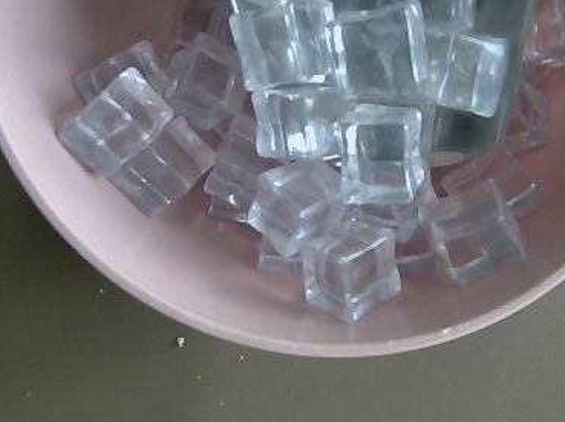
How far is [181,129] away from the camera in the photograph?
23.1cm

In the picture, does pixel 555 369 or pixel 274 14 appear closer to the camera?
pixel 274 14

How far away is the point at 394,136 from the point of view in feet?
0.648

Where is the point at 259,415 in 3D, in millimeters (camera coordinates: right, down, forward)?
(-9, 84, 295)

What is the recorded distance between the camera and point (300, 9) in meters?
0.194

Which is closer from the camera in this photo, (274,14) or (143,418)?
(274,14)

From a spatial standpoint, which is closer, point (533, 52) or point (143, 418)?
point (533, 52)

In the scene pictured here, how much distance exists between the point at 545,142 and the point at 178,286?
0.435ft

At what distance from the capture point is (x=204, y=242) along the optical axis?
0.242 metres

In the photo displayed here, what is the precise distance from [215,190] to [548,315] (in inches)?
5.92

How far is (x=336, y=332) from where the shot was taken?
0.202 meters

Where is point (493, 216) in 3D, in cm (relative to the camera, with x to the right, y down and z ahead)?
(6.3, 0.2, 20.7)

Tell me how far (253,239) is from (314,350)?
0.069m

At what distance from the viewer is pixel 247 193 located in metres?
0.229

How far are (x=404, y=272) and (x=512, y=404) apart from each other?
0.108m

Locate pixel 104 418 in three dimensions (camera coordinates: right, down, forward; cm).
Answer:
(-7.2, 8.4, 29.8)

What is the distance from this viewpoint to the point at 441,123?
206 millimetres

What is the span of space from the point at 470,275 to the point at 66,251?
165 millimetres

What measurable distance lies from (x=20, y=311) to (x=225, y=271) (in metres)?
0.111

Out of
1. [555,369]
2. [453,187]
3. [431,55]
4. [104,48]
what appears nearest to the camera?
[431,55]

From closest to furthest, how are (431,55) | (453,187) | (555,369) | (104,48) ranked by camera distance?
(431,55)
(453,187)
(104,48)
(555,369)

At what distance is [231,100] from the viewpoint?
229 millimetres

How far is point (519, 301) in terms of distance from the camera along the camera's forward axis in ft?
0.622
